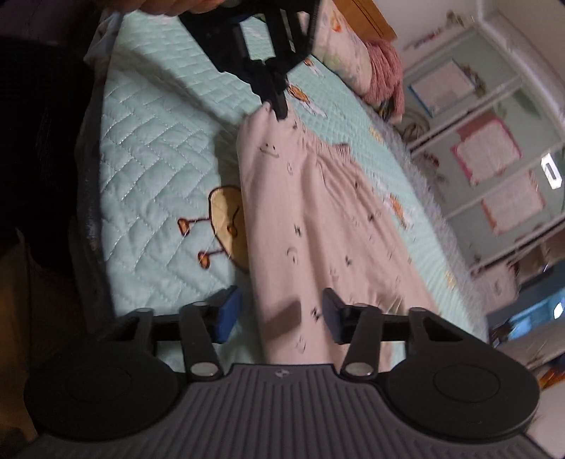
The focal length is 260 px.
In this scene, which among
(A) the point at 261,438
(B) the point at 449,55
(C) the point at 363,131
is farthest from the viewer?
(B) the point at 449,55

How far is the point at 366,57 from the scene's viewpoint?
3.436ft

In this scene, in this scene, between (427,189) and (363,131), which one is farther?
(427,189)

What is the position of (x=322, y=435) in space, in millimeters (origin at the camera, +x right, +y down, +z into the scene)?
(7, 38, 38)

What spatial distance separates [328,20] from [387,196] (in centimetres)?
69.4

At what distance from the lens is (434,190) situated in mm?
2114

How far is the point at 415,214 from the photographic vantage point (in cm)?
79.6

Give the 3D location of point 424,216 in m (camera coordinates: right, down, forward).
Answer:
(0.550, -0.061, 0.924)

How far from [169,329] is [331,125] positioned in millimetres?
579

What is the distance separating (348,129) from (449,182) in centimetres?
191.4

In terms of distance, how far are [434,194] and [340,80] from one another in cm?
158.8

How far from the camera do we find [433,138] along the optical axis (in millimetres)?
2063

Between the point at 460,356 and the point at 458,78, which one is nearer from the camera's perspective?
the point at 460,356

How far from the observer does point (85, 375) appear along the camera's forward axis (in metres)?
0.04

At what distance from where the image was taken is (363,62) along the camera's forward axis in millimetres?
1021

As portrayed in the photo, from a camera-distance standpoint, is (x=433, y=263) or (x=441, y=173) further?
(x=441, y=173)

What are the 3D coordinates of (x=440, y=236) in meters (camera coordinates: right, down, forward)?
(0.691, 0.020, 1.019)

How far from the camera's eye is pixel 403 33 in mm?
1599

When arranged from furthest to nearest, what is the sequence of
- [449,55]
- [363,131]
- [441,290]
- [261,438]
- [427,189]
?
[449,55] → [427,189] → [363,131] → [441,290] → [261,438]

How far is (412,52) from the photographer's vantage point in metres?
1.85

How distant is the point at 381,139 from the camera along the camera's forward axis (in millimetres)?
989

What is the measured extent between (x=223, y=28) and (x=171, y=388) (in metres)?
0.20

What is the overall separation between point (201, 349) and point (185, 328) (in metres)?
0.01
